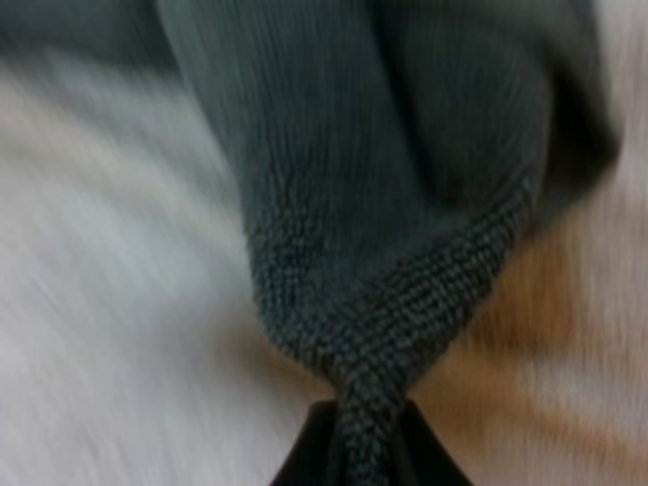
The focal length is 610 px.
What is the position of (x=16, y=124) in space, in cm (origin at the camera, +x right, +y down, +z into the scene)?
(-9.3, -3.8, 18.3)

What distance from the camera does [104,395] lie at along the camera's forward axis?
7.65 inches

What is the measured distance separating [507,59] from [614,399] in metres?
0.10

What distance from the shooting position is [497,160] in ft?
0.48

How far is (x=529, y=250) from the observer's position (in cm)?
17.6

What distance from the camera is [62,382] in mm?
195

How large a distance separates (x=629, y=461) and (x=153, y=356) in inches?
5.80

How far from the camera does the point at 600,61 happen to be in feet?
0.54

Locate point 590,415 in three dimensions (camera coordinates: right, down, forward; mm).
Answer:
(77, 48, 184)

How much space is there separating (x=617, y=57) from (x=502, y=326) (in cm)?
8.0

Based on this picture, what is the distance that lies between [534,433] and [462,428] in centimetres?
2.1

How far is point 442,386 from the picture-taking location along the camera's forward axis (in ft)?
0.60

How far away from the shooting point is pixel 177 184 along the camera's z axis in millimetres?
183

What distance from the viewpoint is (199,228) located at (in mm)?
184
